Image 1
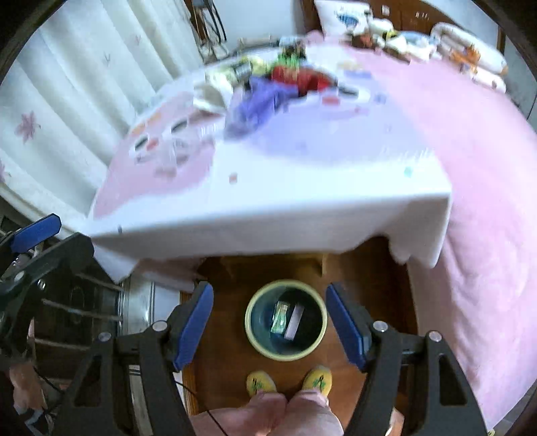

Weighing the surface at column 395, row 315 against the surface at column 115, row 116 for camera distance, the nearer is the surface at column 115, row 116.
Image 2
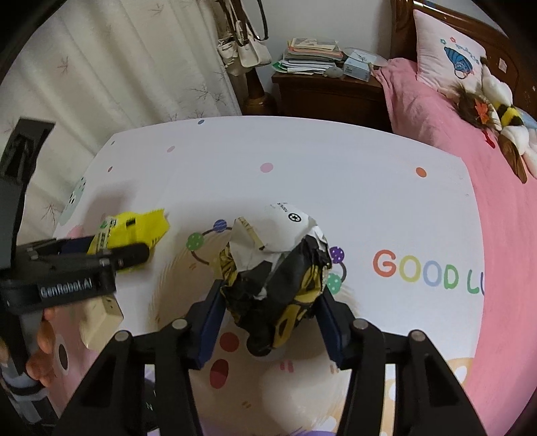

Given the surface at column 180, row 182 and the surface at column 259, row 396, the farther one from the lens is the surface at column 180, row 182.
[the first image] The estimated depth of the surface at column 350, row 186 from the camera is 8.8 inches.
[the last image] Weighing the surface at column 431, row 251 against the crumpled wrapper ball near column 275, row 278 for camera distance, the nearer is the crumpled wrapper ball near column 275, row 278.
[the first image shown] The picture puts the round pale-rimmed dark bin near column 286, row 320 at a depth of 29.6 inches.
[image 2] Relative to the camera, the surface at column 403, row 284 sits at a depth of 4.8 inches.
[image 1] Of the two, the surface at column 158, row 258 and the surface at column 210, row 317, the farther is the surface at column 210, row 317.
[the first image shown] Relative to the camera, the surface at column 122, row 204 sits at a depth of 12.0 inches.
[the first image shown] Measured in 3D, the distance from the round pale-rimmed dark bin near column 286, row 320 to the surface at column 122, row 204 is 27.1 inches.
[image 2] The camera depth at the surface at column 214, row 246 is 6.4 inches.
